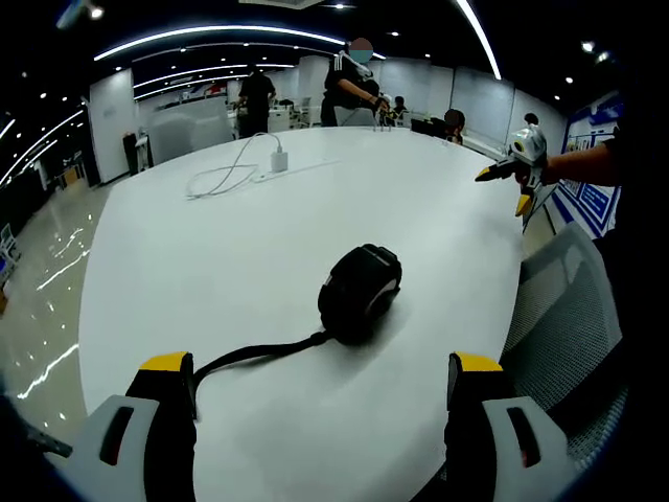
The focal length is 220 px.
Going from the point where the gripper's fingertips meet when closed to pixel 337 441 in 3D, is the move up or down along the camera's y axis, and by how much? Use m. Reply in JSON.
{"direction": "down", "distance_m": 0.099}

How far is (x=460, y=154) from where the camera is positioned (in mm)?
1183

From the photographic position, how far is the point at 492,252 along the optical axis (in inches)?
14.10

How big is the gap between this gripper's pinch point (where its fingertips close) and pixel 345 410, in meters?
0.091

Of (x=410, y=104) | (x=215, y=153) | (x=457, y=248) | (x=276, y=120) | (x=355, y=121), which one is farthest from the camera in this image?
(x=410, y=104)

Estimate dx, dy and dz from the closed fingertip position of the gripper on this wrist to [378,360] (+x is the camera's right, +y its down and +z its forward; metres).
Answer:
(0.046, 0.048, 0.086)

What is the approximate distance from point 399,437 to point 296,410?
98 millimetres

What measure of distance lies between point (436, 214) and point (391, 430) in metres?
0.428

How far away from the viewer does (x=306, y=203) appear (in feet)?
1.440

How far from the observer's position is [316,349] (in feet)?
0.678

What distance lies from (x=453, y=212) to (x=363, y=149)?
1.764 ft

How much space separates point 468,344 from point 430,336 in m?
0.056

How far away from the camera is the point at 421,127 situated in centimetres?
171.8

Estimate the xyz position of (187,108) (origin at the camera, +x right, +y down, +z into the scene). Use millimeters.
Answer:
(-717, -735, 761)

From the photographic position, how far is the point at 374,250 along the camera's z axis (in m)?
0.197

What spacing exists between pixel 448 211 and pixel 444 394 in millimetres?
419

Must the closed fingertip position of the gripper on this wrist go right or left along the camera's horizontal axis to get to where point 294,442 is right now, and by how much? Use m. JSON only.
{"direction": "left", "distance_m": 0.033}

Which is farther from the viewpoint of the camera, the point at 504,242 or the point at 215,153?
the point at 215,153

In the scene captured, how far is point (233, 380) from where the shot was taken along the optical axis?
17.1cm

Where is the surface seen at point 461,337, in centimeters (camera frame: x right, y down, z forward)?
(16.1, 10.2, 22.3)

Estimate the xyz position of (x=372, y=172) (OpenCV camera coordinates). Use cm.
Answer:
(12.8, -24.5, 62.3)

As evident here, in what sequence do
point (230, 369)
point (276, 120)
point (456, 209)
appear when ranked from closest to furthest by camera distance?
point (230, 369)
point (456, 209)
point (276, 120)

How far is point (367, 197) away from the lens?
48.2 cm

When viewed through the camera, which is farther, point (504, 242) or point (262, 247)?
point (504, 242)

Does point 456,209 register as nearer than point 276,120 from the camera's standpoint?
Yes

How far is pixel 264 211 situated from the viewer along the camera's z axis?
0.406m

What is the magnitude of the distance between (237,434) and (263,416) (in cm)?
3.1
